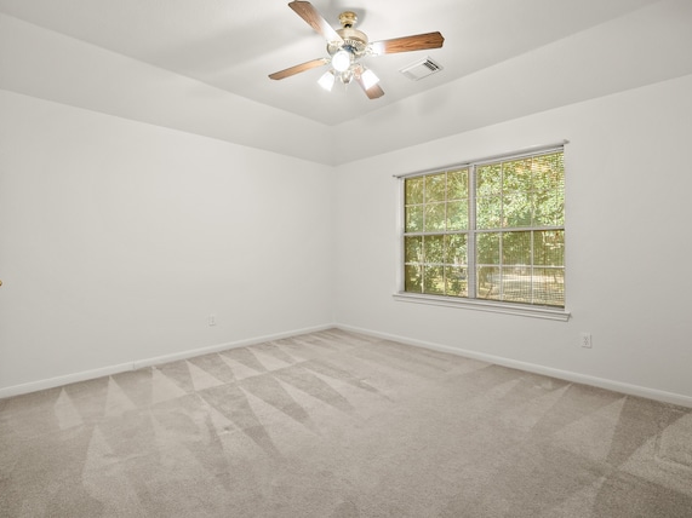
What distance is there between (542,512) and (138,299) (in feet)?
12.3

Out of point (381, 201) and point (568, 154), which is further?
point (381, 201)

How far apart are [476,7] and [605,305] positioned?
2.69 m

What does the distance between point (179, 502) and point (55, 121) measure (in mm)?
3372

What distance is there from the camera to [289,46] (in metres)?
2.99

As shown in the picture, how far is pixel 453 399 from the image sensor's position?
3.02m

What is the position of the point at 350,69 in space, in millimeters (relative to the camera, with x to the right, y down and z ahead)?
(34, -1500, 2881)

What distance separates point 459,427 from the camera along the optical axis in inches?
100

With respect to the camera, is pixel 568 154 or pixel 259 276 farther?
pixel 259 276

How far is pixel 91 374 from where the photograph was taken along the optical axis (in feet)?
11.1

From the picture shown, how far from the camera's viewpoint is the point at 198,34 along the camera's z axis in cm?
280

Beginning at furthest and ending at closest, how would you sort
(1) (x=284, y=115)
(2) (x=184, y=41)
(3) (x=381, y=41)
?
(1) (x=284, y=115) → (2) (x=184, y=41) → (3) (x=381, y=41)

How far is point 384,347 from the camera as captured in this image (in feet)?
15.0

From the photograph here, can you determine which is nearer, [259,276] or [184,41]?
[184,41]

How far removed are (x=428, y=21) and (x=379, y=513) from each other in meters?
3.16

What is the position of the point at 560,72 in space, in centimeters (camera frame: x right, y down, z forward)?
(184, -161, 321)

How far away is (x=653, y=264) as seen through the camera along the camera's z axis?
10.2ft

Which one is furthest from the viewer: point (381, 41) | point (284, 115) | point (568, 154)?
point (284, 115)

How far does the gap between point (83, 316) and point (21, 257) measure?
2.36 ft

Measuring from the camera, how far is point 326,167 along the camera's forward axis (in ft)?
18.5

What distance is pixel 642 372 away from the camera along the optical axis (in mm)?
3151

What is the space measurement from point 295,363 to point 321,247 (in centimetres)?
213

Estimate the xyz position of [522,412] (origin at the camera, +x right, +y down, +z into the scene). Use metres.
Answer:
(1.33, 1.16, 2.80)
